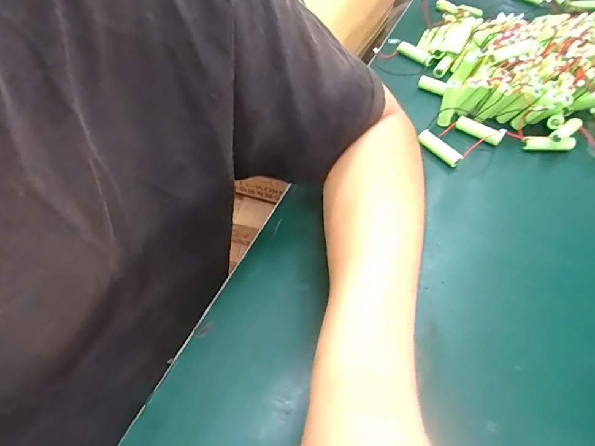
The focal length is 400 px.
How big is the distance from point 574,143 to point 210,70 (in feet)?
1.31

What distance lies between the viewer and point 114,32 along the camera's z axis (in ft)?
0.61

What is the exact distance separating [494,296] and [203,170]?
10.27 inches

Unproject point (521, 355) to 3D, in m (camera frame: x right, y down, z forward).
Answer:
(0.176, 0.104, 0.314)

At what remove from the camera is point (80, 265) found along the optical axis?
227 millimetres

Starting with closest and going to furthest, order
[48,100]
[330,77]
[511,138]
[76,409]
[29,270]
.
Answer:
[48,100] → [29,270] → [330,77] → [76,409] → [511,138]

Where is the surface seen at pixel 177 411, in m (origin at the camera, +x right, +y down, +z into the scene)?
(-0.084, 0.132, 0.279)

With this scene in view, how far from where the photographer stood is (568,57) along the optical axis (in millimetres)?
432

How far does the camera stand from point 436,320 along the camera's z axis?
0.33 meters

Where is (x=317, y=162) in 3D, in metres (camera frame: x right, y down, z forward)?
(0.015, -0.046, 0.301)

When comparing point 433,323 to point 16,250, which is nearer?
point 16,250

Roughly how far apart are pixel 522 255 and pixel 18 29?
15.26 inches

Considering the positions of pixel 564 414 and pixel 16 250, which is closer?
pixel 16 250

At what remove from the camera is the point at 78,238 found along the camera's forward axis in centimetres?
21.8

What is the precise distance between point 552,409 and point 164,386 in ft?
0.93

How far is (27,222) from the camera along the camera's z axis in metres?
0.19

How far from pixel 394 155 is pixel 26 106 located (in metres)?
0.24

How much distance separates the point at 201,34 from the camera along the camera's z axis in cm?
20.2

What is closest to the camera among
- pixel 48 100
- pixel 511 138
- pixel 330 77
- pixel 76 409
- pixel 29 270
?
pixel 48 100

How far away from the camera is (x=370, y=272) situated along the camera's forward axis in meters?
0.26

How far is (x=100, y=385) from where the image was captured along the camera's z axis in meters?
0.31

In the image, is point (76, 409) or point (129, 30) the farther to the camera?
point (76, 409)

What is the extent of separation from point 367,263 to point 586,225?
254 mm
